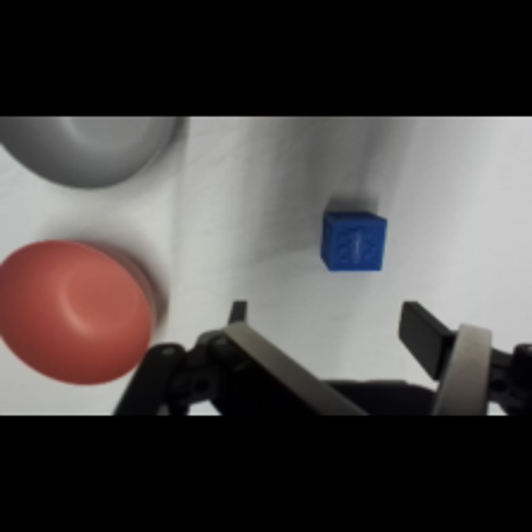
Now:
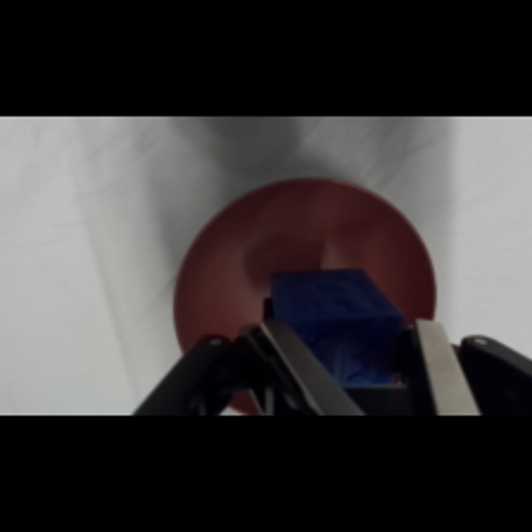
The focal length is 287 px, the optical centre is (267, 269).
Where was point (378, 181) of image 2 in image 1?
[169, 247]
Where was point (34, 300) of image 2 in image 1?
out of view
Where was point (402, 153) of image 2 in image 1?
[186, 234]
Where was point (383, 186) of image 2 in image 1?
[171, 251]
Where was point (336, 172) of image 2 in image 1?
[141, 233]
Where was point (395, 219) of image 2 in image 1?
[134, 279]
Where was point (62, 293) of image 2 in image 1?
out of view
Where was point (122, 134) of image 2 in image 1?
[2, 169]
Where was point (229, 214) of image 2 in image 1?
[37, 247]
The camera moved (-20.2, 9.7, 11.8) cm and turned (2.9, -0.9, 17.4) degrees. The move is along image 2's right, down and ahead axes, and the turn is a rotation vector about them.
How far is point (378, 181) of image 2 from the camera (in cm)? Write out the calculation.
Match in image 1: (169, 247)
Lens distortion: small
Without the rotation = (169, 247) rotated by (-2.9, 0.9, -17.4) degrees = (174, 291)
Shift in x = 174 - 378 = -204 px
Pixels from centre = 174 - 267 = -93 px
Depth = (focal length × move right - pixels from centre × move ahead) / shift = (287 × (-20.2) - (-93) × 11.8) / (-204) = (-5797.4 - (-1097.4)) / (-204) = -4700 / (-204) = 23.0 cm
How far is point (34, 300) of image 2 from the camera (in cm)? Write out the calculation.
Match in image 1: out of view, so can't triangulate
Depth by eye ≈ 23.7 cm
